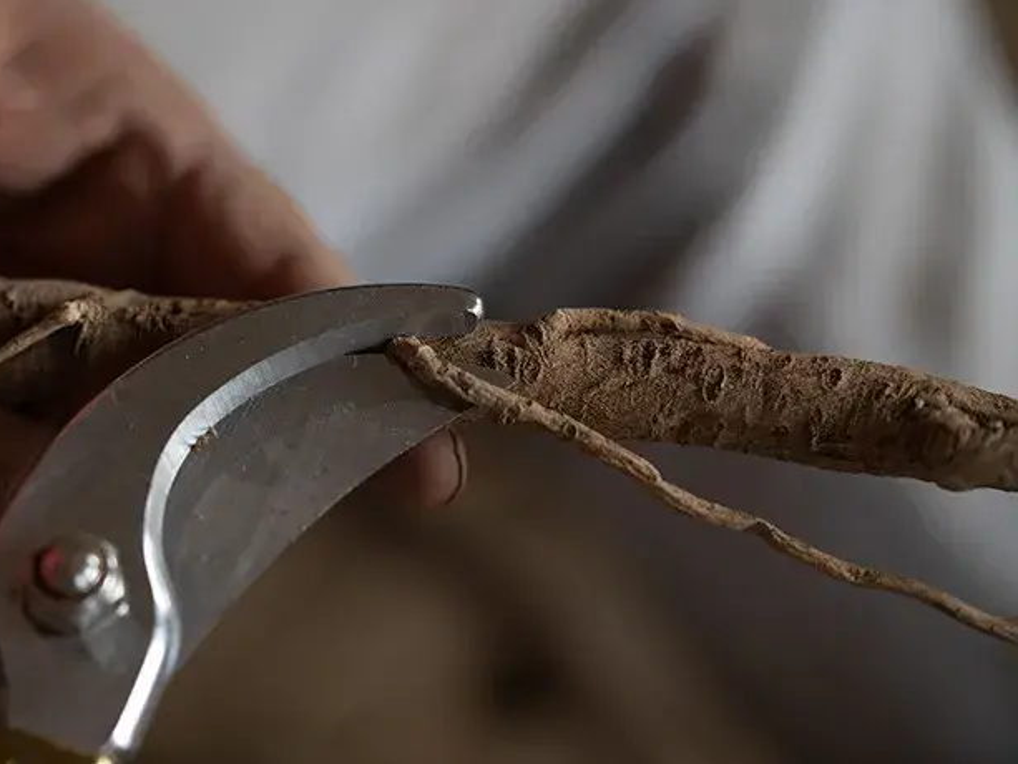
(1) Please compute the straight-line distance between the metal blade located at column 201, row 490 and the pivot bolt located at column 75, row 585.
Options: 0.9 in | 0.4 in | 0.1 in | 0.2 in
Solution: 0.9 in
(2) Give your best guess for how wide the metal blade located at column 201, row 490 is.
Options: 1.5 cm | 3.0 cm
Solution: 3.0 cm
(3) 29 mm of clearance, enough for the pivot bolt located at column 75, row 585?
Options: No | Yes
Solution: Yes
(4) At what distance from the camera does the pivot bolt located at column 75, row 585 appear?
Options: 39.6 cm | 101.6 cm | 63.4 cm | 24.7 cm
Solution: 24.7 cm
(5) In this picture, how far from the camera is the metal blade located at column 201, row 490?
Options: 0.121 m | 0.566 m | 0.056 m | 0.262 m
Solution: 0.262 m
